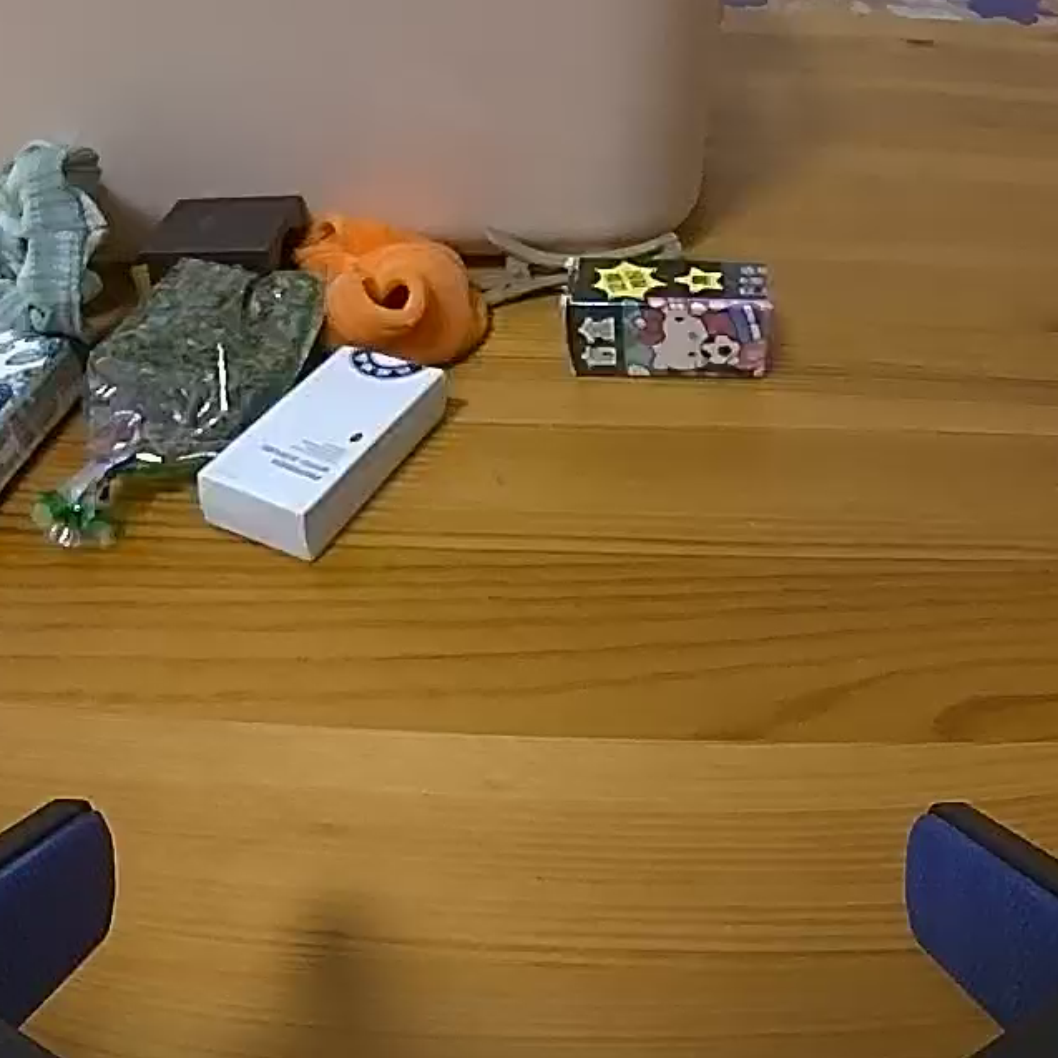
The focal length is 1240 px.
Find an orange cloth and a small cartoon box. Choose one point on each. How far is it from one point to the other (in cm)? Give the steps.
Orange cloth: at (396, 293), depth ≈ 31.8 cm
Small cartoon box: at (670, 321), depth ≈ 30.6 cm
Difference across the image ≈ 7.1 cm
Depth difference = 31.8 − 30.6 = 1.2 cm
Straight-line distance = √(difference across the image² + depth difference²) = √(7.1² + 1.2²) = 7.2 cm
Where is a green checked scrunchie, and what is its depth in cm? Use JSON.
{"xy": [14, 251], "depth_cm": 32.9}
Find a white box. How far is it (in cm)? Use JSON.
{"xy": [324, 450], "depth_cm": 28.0}
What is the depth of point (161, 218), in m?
0.361
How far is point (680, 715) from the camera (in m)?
0.236
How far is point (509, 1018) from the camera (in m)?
0.191
